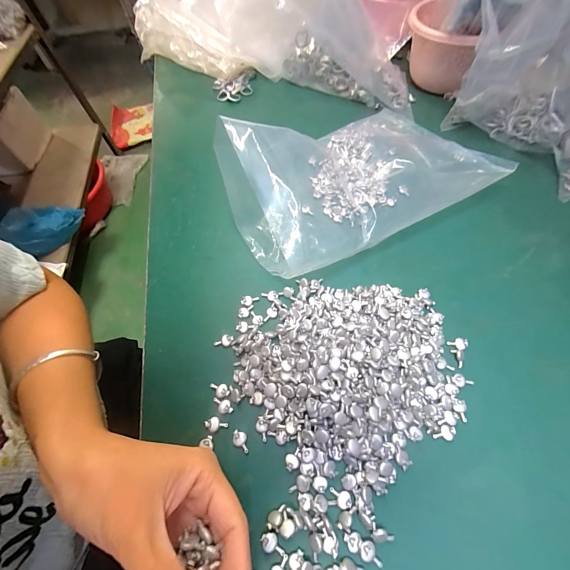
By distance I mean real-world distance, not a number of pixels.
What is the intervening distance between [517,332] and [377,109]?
1.198 ft

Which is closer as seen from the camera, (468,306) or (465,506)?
(465,506)

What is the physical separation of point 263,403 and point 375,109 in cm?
45.0

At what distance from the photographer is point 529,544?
0.633 feet

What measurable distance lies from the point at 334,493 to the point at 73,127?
1.866 metres

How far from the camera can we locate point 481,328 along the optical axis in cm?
26.8

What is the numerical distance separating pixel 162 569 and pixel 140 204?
1.544 m

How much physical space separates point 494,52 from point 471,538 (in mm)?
441

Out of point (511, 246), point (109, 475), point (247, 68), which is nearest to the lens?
point (109, 475)

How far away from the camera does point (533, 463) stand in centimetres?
21.4

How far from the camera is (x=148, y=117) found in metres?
1.762

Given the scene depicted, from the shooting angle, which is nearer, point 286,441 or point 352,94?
point 286,441

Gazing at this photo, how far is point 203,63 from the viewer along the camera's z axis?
1.716 feet

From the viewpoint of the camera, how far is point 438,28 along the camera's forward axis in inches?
15.04

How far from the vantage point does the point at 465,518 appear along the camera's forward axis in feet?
0.665

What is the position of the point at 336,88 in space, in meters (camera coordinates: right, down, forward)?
(0.084, -0.320, 0.471)

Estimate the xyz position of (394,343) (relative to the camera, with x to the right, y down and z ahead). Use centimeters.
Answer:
(9.4, 5.1, 24.8)

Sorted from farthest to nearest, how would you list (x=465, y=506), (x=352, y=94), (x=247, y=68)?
(x=247, y=68)
(x=352, y=94)
(x=465, y=506)

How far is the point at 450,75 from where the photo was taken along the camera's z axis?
0.415 m

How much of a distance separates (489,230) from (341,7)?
43.1 centimetres

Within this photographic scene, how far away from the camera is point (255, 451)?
0.227m

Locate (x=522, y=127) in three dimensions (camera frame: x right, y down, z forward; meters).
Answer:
(0.322, -0.214, 0.391)
